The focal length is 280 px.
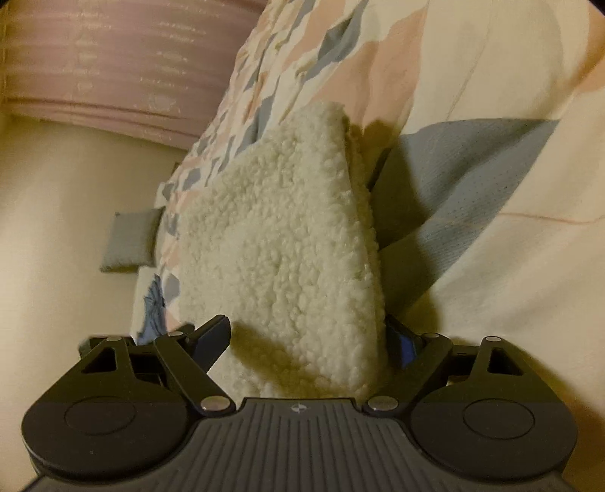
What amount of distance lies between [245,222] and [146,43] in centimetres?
204.8

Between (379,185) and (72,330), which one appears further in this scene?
(72,330)

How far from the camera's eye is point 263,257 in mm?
158

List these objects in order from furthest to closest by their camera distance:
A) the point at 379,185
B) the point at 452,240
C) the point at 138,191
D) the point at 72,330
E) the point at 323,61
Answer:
the point at 138,191, the point at 72,330, the point at 323,61, the point at 379,185, the point at 452,240

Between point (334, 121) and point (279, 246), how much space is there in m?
0.08

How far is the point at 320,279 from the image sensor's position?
0.423 feet

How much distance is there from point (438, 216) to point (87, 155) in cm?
245.3

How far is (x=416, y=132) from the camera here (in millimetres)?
156

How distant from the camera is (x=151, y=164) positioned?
1.95 meters

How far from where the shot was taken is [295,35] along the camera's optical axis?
418 millimetres

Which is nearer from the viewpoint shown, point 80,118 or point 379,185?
point 379,185

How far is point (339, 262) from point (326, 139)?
7.4cm

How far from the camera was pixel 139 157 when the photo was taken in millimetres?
1918

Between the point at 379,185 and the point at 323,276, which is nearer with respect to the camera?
the point at 323,276

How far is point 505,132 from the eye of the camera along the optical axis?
0.335ft

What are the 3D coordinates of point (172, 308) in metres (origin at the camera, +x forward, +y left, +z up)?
(0.914, 0.451, -0.182)

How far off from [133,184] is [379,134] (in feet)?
6.99

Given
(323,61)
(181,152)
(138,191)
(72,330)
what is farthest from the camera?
(181,152)

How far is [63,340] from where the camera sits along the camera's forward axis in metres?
1.15

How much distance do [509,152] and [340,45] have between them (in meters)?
0.27

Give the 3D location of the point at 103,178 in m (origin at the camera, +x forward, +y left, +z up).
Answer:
(1.681, 1.477, 0.588)

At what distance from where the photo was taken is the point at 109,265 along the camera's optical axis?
143.2 centimetres

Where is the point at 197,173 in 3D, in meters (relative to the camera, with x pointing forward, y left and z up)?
(1.153, 0.455, 0.366)
